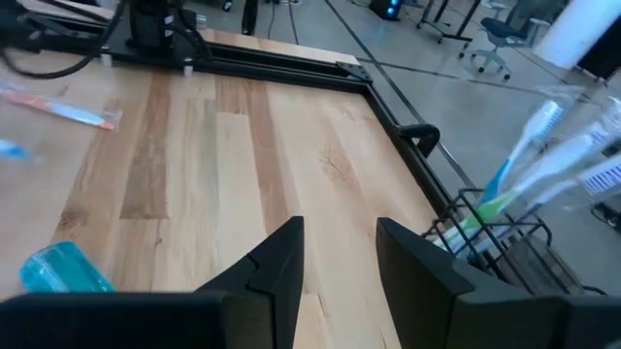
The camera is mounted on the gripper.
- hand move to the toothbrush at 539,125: right 17.5 cm, up 0.4 cm, forward 15.6 cm
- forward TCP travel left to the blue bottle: 8.4 cm
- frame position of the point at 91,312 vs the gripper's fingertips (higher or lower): lower
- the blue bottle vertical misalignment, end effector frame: down 8.3 cm
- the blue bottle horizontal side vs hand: left
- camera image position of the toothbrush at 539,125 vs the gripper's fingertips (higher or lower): higher
